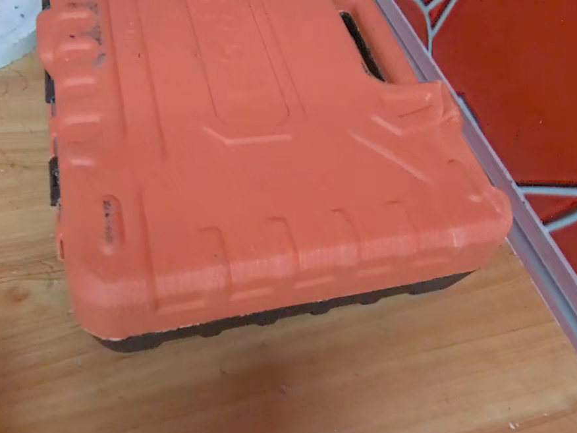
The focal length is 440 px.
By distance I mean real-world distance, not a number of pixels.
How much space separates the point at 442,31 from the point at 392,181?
0.237m

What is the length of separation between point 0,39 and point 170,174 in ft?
0.579

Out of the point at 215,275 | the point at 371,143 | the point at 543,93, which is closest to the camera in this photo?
the point at 215,275

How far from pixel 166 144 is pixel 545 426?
0.689 ft

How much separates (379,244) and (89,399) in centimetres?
13.2

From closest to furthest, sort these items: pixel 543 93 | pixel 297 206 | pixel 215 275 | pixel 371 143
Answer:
pixel 215 275 → pixel 297 206 → pixel 371 143 → pixel 543 93

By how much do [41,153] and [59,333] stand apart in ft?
0.331

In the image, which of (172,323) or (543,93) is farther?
(543,93)

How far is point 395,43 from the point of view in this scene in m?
0.276

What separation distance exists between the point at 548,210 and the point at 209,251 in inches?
9.93

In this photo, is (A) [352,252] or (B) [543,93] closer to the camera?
(A) [352,252]

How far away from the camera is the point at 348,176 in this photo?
19.3cm

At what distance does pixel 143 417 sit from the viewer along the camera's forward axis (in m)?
0.173

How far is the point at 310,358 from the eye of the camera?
0.664ft

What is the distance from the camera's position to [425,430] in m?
0.195

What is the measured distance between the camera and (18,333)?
7.10 inches

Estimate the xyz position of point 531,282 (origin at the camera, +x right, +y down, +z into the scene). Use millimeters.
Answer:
(136, 36, 259)

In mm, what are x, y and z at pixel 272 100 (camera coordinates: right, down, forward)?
(-8, -49, 210)

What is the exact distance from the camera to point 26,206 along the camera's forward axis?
0.216m

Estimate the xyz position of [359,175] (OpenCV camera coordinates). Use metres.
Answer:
(0.029, -0.015, 0.194)

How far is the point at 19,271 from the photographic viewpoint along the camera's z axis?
7.72 inches

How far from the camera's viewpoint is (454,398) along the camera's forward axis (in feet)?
0.677

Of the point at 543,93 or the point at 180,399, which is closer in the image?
the point at 180,399
